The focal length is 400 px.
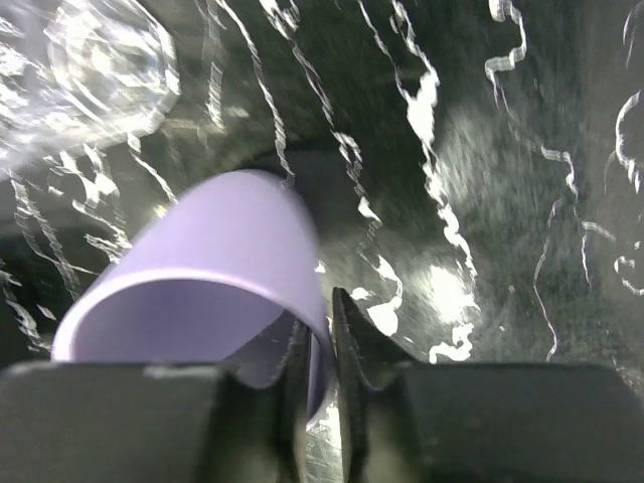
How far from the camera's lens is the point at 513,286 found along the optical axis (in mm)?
198

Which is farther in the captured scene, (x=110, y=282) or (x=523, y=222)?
(x=523, y=222)

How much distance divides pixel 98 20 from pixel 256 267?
0.170 m

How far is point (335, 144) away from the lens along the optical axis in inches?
7.44

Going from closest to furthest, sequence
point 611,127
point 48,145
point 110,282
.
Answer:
point 110,282 < point 611,127 < point 48,145

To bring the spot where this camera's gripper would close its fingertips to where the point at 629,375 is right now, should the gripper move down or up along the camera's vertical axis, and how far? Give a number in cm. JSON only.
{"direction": "down", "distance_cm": 4.8}

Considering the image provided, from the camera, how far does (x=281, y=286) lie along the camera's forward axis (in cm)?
10.3

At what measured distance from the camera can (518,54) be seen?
0.163 m

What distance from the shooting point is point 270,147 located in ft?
0.640

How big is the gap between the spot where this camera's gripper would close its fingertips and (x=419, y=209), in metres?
0.074

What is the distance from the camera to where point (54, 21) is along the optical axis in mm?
192

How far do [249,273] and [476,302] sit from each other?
145mm

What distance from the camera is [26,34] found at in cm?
19.7

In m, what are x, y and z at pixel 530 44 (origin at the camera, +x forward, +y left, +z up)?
(0.161, -0.085, 0.083)

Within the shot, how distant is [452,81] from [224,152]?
11.3 cm

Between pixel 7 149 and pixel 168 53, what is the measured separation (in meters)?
0.117

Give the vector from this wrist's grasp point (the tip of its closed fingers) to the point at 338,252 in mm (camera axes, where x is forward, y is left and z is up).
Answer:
(59, -8, 16)

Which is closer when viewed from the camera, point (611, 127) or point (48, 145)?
point (611, 127)

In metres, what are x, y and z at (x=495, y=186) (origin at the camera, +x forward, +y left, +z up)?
(0.183, -0.079, 0.028)

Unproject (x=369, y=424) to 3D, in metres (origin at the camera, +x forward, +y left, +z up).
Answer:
(0.051, -0.006, -0.023)

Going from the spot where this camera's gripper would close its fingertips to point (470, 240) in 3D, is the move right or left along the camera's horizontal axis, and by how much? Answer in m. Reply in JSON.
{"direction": "right", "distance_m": 0.073}

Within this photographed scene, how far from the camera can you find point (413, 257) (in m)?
0.202

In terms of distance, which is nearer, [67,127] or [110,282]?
[110,282]

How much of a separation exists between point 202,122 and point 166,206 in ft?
0.170

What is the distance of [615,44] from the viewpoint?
157mm

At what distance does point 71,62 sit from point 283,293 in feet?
0.608

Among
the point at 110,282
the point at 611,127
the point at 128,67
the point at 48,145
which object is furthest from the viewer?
the point at 48,145
